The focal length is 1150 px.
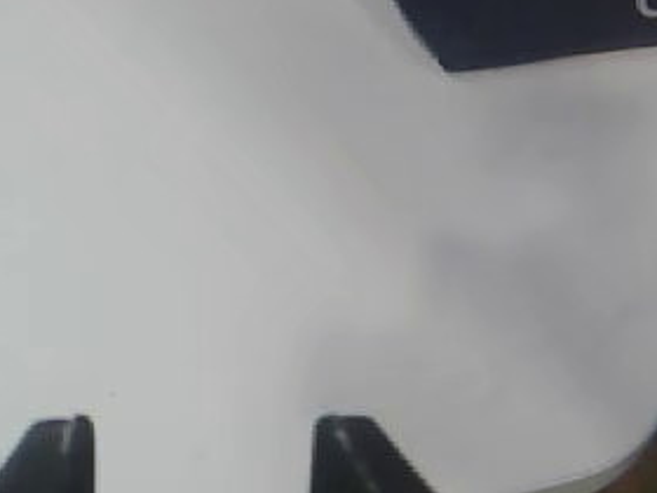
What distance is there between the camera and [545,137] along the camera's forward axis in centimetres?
44.1

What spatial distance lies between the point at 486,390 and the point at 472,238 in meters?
0.06

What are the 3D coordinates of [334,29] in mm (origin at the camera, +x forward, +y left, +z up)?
(471, -2, 88)

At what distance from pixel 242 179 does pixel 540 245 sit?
0.11m

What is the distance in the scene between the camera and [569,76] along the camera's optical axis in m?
0.46

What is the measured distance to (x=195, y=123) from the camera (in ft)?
1.44

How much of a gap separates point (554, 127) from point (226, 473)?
0.601 feet

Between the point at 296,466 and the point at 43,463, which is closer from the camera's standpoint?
the point at 43,463

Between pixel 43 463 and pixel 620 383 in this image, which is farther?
pixel 620 383

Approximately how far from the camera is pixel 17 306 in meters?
0.39

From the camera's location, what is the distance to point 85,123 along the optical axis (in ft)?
1.44

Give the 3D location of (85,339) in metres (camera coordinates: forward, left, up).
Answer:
(0.382, 0.081, -0.031)

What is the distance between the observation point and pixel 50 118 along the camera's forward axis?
1.438 feet

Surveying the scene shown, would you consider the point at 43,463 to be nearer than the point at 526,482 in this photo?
Yes

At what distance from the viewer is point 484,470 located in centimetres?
36.4

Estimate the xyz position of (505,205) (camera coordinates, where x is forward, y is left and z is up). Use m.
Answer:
(0.422, -0.062, 0.015)

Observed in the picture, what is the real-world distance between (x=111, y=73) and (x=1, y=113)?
0.05 metres

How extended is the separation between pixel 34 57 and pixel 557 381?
237 millimetres

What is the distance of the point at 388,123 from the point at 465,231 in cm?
5.6

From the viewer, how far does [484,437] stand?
1.214 ft

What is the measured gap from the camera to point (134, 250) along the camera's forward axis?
1.325ft
